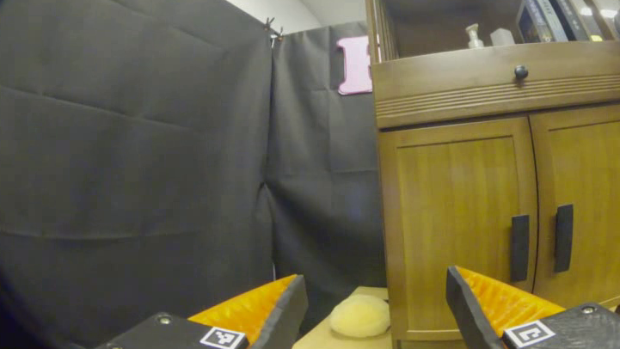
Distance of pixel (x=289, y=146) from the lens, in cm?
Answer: 113.1 cm
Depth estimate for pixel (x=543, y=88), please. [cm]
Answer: 31.8 cm
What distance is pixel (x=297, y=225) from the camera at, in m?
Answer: 1.115 m
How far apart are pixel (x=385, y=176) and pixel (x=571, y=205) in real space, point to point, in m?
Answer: 0.335 m
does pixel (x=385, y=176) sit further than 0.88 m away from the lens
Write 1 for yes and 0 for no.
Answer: 0
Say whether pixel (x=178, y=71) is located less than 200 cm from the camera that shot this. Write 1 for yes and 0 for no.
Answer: 1
